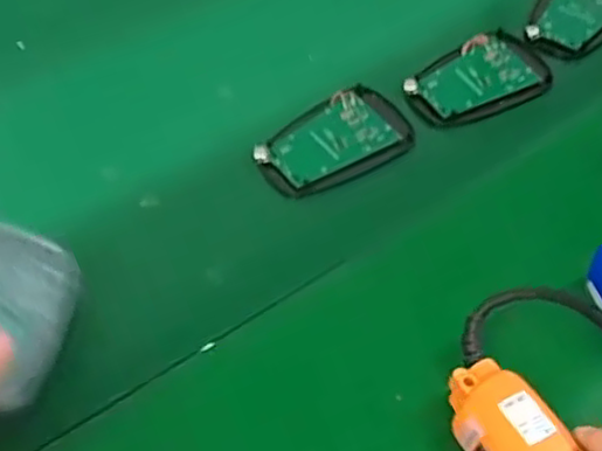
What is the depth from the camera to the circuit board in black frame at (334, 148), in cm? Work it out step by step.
Edges: (264, 175), (398, 109)
Actual size across the line of sight ≈ 9.6 cm
Apparent size = √((398 − 264)² + (175 − 109)²) = 149 px
Focal length ≈ 770 px
Distance from the camera = focal length × actual size ÷ apparent size = 770 × 9.6 ÷ 149 = 49.6 cm
